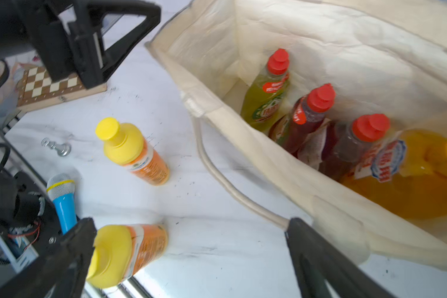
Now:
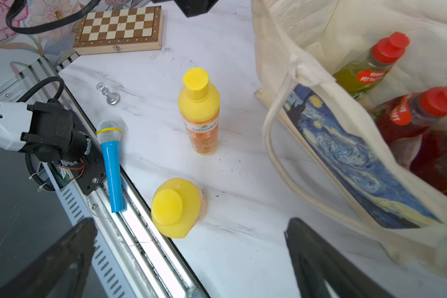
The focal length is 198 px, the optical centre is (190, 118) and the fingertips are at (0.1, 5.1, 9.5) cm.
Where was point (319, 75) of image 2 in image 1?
[205, 106]
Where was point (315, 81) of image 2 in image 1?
[201, 112]
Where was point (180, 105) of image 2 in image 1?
[106, 152]
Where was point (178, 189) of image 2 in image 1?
[100, 238]
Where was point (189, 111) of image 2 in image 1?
[114, 156]
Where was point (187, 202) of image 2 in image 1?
[112, 248]
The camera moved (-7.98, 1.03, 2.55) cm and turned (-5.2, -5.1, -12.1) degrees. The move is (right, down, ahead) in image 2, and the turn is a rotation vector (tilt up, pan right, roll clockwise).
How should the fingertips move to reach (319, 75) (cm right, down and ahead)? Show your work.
Match in image 1: (205, 106)
Lens distortion: small
Corrected for the turn = (205, 106) rotated by (5.2, 5.1, 12.1) degrees = (227, 93)
Disparity in x = 227 - 319 = -92 px
Pixels from centre = 227 - 190 = 37 px
Depth = (focal length × move right - pixels from centre × move ahead) / disparity = (198 × (-7.98) - 37 × 2.55) / (-92) = (-1580.04 - 94.35) / (-92) = -1674.39 / (-92) = 18.2 cm
Right of the camera ≈ 12.0 cm
Down from the camera ≈ -3.6 cm
From the fingertips = (right, down, depth) - fingertips = (12.0, -3.6, 18.2) - (0.1, 5.1, 9.5) = (11.9, -8.7, 8.7) cm
If I closed now, would that point be between the fingertips? no
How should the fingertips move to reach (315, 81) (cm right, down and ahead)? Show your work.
Match in image 1: (201, 112)
Lens distortion: small
Corrected for the turn = (201, 112) rotated by (5.2, 5.1, 12.1) degrees = (222, 98)
Disparity in x = 222 - 315 = -93 px
Pixels from centre = 222 - 190 = 32 px
Depth = (focal length × move right - pixels from centre × move ahead) / disparity = (198 × (-7.98) - 32 × 2.55) / (-93) = (-1580.04 - 81.6) / (-93) = -1661.64 / (-93) = 17.9 cm
Right of the camera ≈ 11.4 cm
Down from the camera ≈ -3.1 cm
From the fingertips = (right, down, depth) - fingertips = (11.4, -3.1, 17.9) - (0.1, 5.1, 9.5) = (11.3, -8.2, 8.4) cm
If I closed now, would that point be between the fingertips? no
